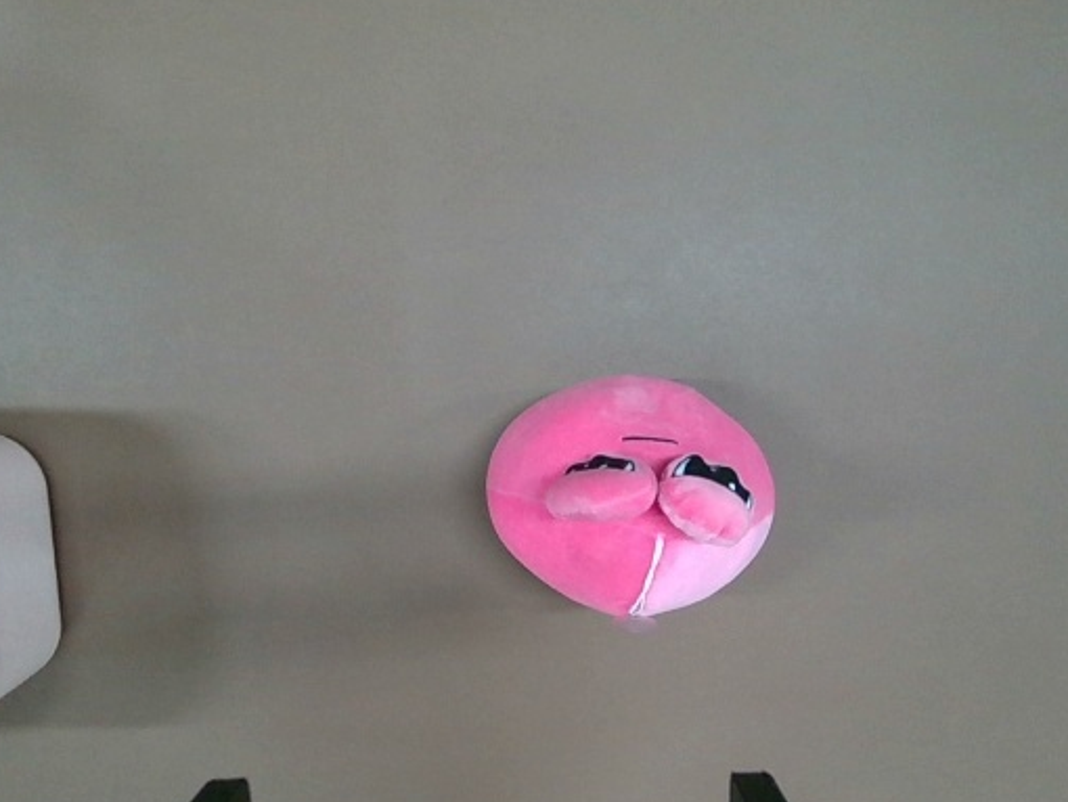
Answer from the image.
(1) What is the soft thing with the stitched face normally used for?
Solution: It is normally used for playing with or cuddling.
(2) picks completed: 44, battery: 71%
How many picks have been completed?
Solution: 44 picks
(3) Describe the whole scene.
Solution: A pink plush toy with a face lies on a plain grey-brown surface. Part of a white object with rounded corners shows at the left edge, casting a shadow. Two dark tips, likely the gripper's, poke in at the bottom.
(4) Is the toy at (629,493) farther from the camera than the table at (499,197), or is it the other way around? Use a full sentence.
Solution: In terms of distance to the camera, between the toy at (629,493) and the table at (499,197) the larger belongs to the table.
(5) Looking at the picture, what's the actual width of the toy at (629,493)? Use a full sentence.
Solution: In reality, the toy at (629,493) is 169 millimeters wide.
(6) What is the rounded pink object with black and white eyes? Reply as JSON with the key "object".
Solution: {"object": "plush toy"}
